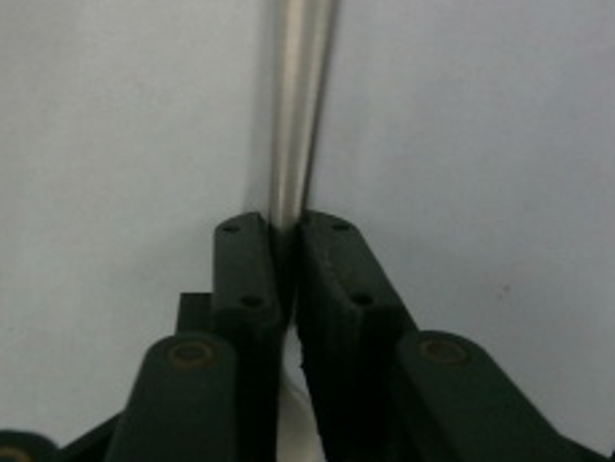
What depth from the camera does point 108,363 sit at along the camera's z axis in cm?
10.9

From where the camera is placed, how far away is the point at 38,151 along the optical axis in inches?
3.92

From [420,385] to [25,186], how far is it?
77 millimetres

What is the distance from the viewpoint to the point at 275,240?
97 mm

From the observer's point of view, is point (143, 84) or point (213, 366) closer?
point (213, 366)

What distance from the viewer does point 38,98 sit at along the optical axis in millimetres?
98

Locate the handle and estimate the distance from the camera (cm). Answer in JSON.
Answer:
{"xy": [307, 60], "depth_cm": 10.3}

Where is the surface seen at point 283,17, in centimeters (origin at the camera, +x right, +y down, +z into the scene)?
(-0.4, -3.7, 10.1)

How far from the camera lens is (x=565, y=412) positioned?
12.5 cm

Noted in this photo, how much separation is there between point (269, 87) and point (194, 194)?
2.4 cm

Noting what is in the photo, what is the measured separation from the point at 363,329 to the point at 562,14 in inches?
2.86

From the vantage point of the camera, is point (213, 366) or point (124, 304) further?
point (124, 304)

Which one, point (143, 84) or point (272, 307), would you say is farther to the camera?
point (143, 84)

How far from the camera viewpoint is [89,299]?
0.348 feet

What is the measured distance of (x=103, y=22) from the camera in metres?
0.097

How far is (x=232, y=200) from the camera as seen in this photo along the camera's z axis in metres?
0.106

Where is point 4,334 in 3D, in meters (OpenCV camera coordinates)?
(-0.058, 0.020, 0.105)
